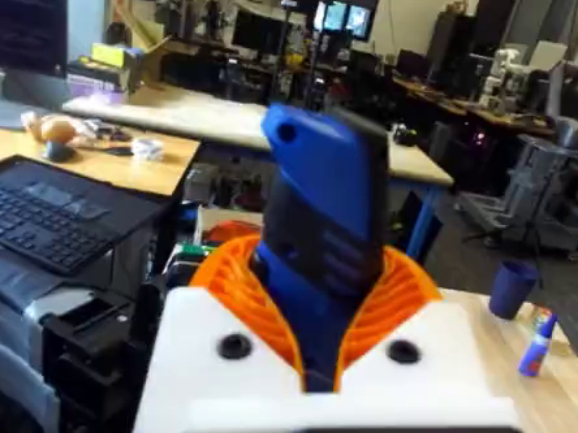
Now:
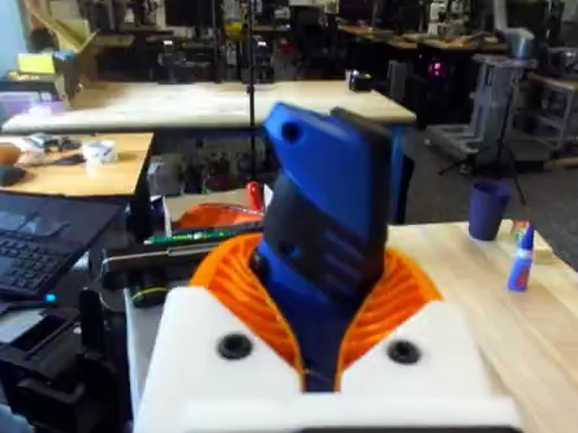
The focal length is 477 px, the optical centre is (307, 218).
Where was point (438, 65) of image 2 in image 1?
[481, 136]
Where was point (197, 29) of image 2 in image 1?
[259, 53]
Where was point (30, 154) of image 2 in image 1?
[83, 137]
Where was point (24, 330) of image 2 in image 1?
[73, 307]
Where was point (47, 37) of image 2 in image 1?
[122, 32]
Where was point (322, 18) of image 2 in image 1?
[378, 68]
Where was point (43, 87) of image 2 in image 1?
[109, 78]
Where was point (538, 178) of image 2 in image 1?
[560, 267]
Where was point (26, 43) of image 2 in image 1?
[102, 34]
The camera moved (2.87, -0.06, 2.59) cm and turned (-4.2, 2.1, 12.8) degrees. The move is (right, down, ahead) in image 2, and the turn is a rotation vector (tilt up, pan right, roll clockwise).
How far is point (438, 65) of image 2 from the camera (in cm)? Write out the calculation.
In image 1: (481, 136)
Lens distortion: small
Without the rotation = (481, 136) rotated by (4.2, -2.1, -12.8) degrees = (438, 66)
Shift in y = 66 - 65 = 1 px, too small to triangulate
Depth ≈ 469.2 cm
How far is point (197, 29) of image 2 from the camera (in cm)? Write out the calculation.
In image 1: (259, 53)
Lens distortion: small
Without the rotation = (259, 53) rotated by (4.2, -2.1, -12.8) degrees = (199, 29)
Shift in x = 199 - 197 = 2 px, too small to triangulate
Depth ≈ 483.3 cm
